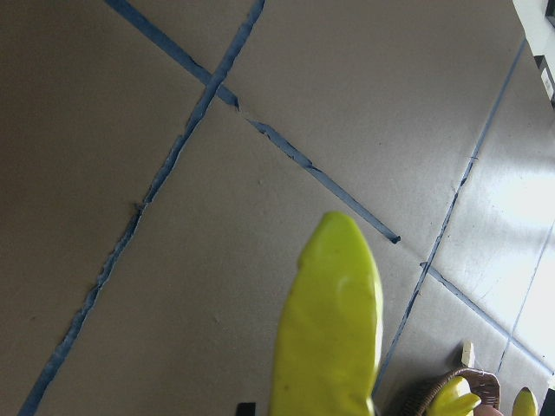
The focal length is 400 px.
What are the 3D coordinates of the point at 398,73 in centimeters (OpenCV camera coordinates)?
(13.4, -15.3, 44.9)

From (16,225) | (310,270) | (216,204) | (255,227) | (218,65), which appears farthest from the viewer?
(255,227)

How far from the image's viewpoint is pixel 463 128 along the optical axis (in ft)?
1.824

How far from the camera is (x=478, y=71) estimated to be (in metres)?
0.555

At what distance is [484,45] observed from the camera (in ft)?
1.820

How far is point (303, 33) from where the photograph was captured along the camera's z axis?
14.05 inches

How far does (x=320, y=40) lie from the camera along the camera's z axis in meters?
0.370

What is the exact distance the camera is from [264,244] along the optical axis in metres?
0.371

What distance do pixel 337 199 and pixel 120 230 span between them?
0.222 m

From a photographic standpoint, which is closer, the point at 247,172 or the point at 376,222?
the point at 247,172

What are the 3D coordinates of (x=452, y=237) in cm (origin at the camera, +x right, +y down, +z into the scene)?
(25.4, 3.9, 58.8)

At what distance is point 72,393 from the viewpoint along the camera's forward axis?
28.4 centimetres

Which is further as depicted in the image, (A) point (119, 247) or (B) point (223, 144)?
(B) point (223, 144)

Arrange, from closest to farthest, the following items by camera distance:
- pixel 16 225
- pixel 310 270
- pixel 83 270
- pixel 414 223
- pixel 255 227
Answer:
pixel 310 270, pixel 16 225, pixel 83 270, pixel 255 227, pixel 414 223

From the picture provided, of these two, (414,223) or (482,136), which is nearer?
(414,223)

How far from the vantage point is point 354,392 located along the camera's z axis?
0.417ft

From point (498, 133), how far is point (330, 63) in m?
0.378

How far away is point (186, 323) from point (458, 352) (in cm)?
52.0

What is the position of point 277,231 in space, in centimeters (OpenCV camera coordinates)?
(-0.1, 2.0, 37.8)

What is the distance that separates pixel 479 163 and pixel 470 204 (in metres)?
0.063

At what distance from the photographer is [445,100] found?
0.516 meters

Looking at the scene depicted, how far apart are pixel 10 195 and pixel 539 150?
2.702 ft

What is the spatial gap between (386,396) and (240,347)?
28.3 cm
